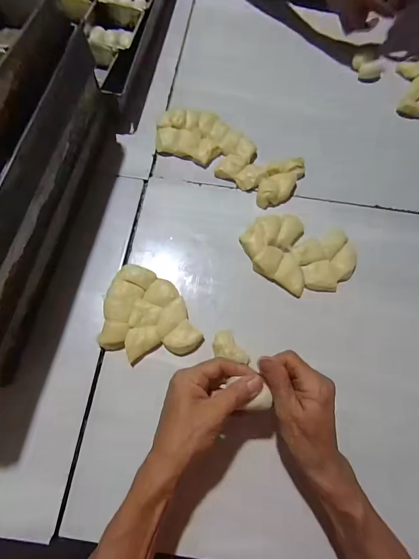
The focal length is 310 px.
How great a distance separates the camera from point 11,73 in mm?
316

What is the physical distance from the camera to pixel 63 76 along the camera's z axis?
377mm

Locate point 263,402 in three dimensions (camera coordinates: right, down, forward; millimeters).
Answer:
(57, 130, 332)

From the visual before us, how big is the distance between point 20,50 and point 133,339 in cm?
33.7

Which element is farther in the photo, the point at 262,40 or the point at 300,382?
the point at 262,40

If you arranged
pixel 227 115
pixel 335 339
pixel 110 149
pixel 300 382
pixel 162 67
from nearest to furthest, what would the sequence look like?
pixel 300 382 < pixel 110 149 < pixel 162 67 < pixel 335 339 < pixel 227 115

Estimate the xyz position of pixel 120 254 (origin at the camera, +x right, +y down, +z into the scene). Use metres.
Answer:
(-0.135, -0.038, 0.477)

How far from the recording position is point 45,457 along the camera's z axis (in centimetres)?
38.5

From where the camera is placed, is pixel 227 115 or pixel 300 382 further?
pixel 227 115

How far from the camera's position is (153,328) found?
42.0 centimetres

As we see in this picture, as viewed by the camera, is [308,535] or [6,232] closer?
[6,232]

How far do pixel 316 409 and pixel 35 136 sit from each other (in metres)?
0.41

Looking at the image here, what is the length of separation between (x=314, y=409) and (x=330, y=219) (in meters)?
0.53

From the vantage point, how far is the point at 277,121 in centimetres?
75.5

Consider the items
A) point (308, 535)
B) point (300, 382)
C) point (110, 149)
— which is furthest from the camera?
point (110, 149)

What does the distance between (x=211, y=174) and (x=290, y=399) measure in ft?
1.24

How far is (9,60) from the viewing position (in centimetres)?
31.2

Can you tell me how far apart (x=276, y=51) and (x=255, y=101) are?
0.10m

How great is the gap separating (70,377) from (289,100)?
72.8cm

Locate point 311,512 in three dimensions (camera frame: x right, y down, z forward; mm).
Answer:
(119, 273, 368)

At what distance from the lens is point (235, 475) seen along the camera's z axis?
38.9 centimetres

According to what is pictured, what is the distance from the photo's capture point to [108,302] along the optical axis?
1.406ft

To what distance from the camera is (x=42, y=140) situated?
35.9cm
